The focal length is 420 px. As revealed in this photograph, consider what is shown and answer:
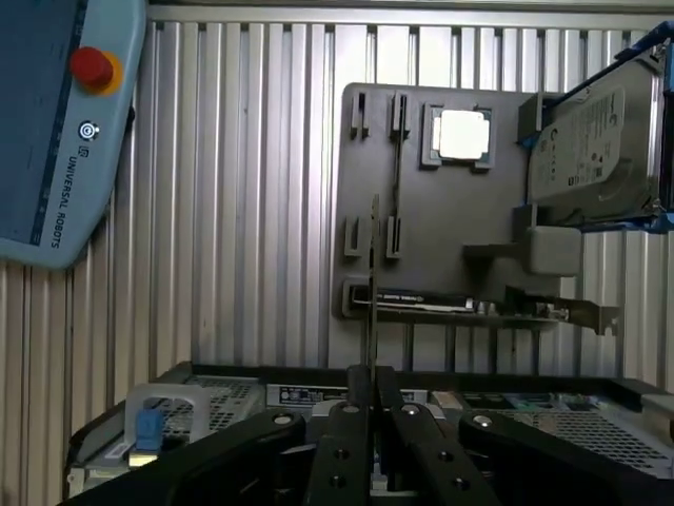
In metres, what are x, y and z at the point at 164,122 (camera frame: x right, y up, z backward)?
(-0.161, 0.127, -0.387)

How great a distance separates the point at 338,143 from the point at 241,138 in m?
0.091

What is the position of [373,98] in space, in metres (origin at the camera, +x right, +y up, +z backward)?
(0.034, 0.146, -0.380)

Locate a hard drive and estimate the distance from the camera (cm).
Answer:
(595, 143), 28.0 cm

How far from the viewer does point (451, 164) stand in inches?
14.89

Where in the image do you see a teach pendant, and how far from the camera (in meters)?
[58, 127], 0.348 meters

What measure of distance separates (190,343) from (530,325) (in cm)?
31.5

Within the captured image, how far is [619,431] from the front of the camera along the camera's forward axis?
0.956ft

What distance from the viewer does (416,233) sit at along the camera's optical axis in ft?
1.240

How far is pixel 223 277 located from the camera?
0.383 m

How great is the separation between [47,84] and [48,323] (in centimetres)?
21.1

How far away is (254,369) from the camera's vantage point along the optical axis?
378 mm

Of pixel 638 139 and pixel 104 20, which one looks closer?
pixel 638 139

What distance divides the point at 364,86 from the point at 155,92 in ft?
0.645

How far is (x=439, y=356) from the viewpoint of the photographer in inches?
15.15

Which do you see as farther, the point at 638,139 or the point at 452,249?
the point at 452,249

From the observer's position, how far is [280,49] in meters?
0.387

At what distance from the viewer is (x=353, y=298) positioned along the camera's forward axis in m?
0.329

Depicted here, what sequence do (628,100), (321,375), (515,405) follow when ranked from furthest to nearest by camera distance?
(321,375)
(515,405)
(628,100)
